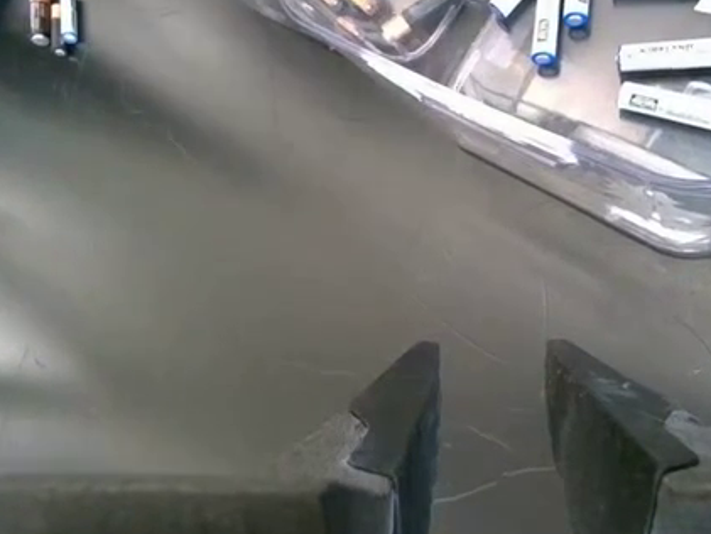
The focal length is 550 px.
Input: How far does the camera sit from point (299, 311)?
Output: 28.5 centimetres
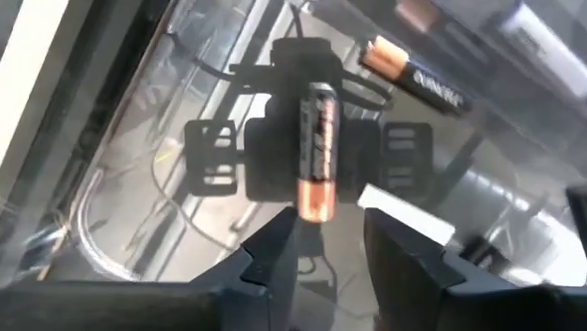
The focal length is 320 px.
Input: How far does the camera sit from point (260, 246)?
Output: 7.5 centimetres
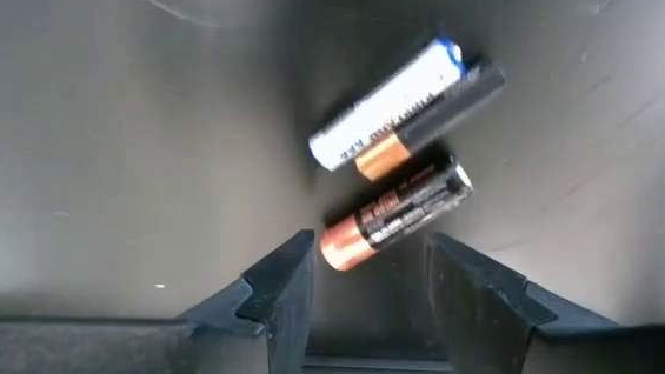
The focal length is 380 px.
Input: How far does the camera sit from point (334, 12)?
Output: 9.4 centimetres
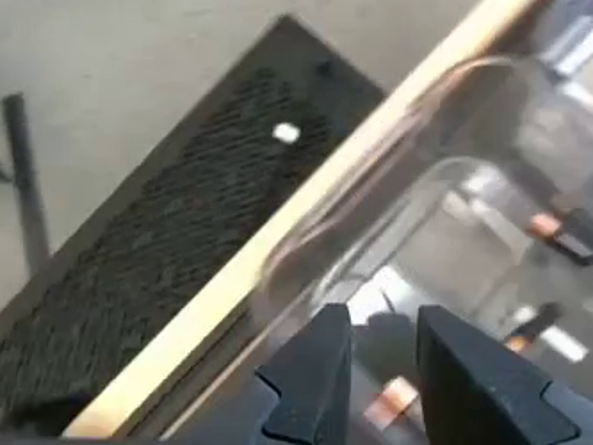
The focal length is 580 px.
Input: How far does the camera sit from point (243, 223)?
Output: 64.6 centimetres
